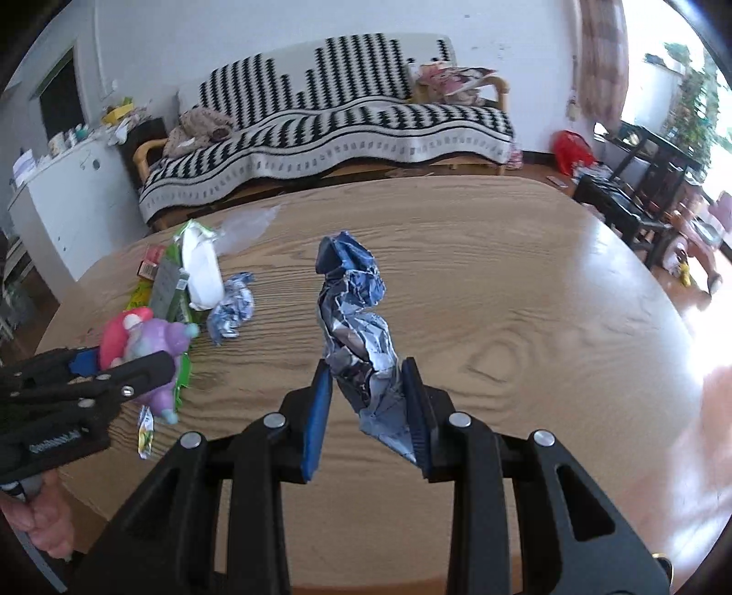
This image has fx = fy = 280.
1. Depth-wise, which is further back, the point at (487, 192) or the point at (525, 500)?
The point at (487, 192).
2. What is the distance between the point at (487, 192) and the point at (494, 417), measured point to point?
Around 0.378 meters.
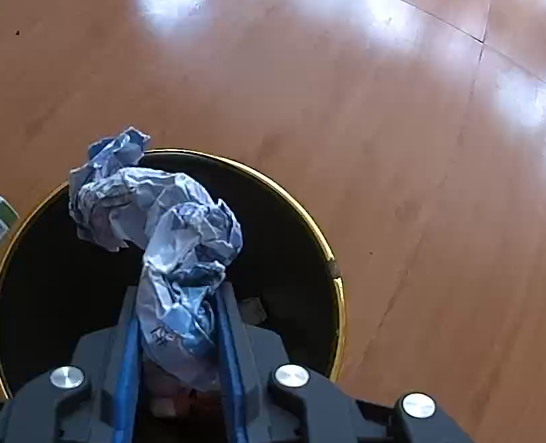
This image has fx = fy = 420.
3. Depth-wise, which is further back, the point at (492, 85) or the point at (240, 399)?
The point at (492, 85).
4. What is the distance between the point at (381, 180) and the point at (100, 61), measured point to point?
Around 0.515 meters.
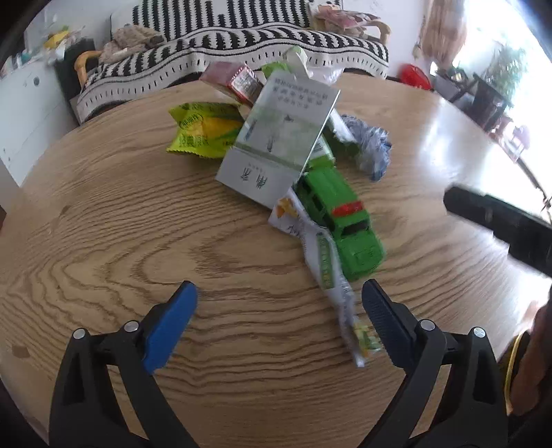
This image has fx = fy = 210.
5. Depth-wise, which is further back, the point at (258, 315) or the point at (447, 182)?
The point at (447, 182).
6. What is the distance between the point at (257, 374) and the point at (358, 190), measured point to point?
Around 0.153 meters.
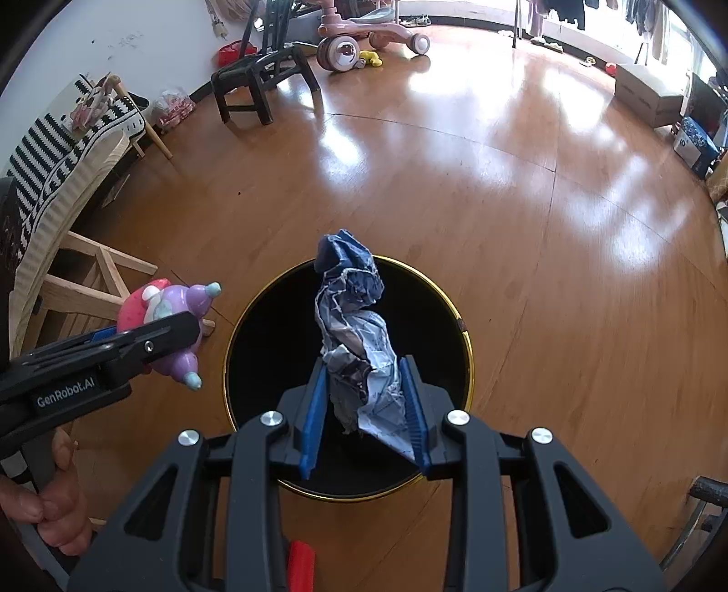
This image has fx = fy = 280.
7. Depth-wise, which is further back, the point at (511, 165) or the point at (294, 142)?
The point at (294, 142).
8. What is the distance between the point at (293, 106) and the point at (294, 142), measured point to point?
Around 0.357 meters.
